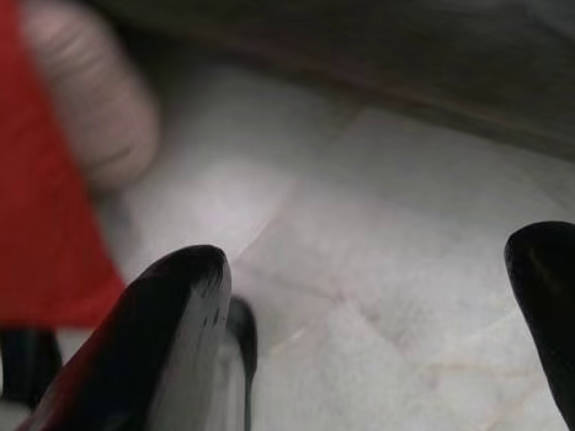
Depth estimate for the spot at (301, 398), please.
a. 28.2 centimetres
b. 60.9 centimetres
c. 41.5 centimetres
b.
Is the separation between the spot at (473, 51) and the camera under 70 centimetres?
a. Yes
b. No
a.
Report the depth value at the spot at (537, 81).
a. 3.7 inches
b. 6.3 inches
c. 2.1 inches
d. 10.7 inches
d.
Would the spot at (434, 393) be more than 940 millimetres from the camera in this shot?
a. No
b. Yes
a.
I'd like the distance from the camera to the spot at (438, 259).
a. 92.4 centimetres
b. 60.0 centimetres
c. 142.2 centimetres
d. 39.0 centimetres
b.
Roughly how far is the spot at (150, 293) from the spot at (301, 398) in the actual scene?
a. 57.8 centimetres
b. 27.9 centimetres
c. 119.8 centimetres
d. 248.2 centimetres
a.
